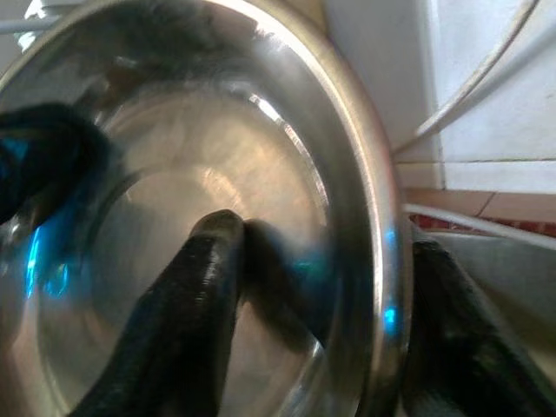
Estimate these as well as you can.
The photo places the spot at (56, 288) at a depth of 0.140 m.
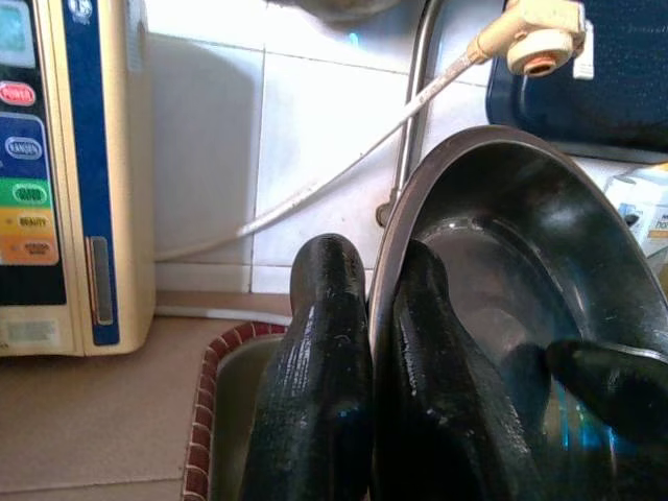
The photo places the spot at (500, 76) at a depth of 0.494 m.
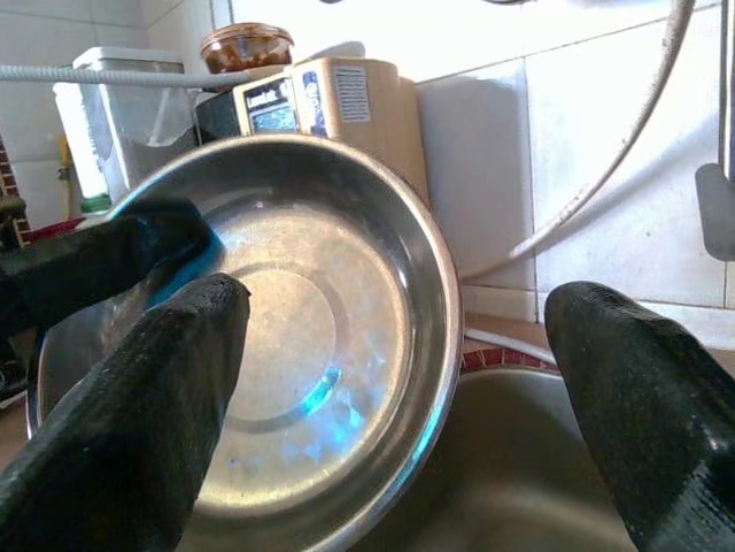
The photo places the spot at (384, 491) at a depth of 0.145 m.
